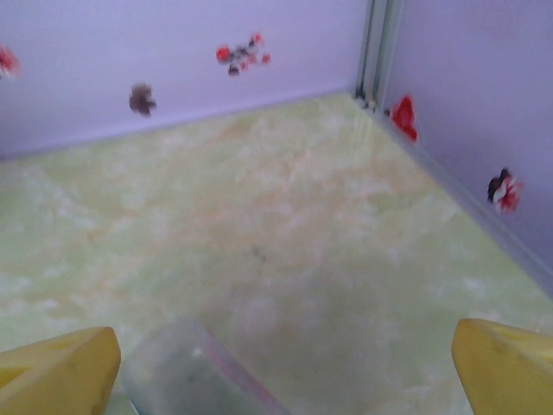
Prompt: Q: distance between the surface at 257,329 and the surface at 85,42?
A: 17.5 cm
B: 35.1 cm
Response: B: 35.1 cm

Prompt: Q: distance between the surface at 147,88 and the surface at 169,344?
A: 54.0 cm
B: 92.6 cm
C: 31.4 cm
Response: C: 31.4 cm

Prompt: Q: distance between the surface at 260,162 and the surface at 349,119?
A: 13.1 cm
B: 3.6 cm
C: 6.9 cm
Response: A: 13.1 cm

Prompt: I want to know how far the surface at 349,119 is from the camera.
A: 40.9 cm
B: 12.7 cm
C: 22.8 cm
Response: A: 40.9 cm

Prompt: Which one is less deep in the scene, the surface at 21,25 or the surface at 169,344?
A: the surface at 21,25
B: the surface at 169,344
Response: B: the surface at 169,344

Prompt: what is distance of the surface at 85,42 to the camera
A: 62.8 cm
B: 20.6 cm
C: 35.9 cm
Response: C: 35.9 cm

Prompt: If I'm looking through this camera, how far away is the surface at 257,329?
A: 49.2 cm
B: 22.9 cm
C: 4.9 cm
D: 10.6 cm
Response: B: 22.9 cm

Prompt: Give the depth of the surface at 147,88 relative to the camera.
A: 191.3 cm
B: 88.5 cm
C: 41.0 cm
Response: C: 41.0 cm

